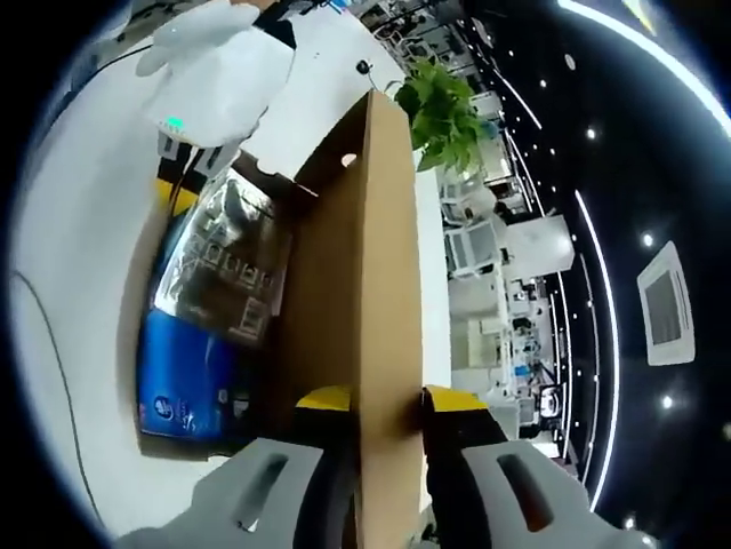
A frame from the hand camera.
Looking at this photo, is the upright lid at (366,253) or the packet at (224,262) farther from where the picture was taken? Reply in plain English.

Given the upright lid at (366,253) and the packet at (224,262), the farther one from the lens is the packet.

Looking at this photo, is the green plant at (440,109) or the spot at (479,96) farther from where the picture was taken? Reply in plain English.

Given the green plant at (440,109) and the spot at (479,96), the farther one from the lens is the spot at (479,96).

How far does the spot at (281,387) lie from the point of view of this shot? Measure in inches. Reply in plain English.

The spot at (281,387) has a depth from the camera of 7.6 in.

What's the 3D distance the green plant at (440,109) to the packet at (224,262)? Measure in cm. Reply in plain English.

The distance from the green plant at (440,109) to the packet at (224,262) is 57.7 cm.

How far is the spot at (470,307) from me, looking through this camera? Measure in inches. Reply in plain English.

Seen from the camera, the spot at (470,307) lies at a depth of 115.1 in.

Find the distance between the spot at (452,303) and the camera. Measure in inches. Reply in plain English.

The distance from the camera to the spot at (452,303) is 119.5 in.

